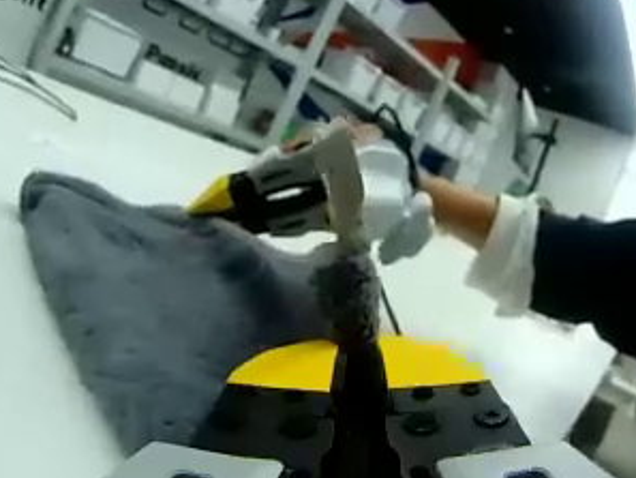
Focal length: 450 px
(1) What's the range from the camera to the spot at [589, 118]? In metres, please. Number only.
Solution: 5.38
(2) What's the spatial distance between the spot at [589, 118] and the spot at [504, 93]? In metres, please. Number only.
Solution: 1.46
(3) What is the direct line distance between the spot at [399, 281] and the spot at [65, 198]? In metres, please. Number only.
Solution: 0.50
(4) Could you figure out which of the spot at [414, 56] and the spot at [65, 198] is farther away?
Solution: spot at [414, 56]
(5) What distance is the spot at [517, 219] from the camera at? In metres, please. Number only.
Solution: 0.40
(6) Given the spot at [596, 61] and the spot at [399, 281], return the one farther from the camera.
Solution: spot at [596, 61]
(7) the depth at the spot at [504, 93]? In metres, please. Number only.
Solution: 5.23
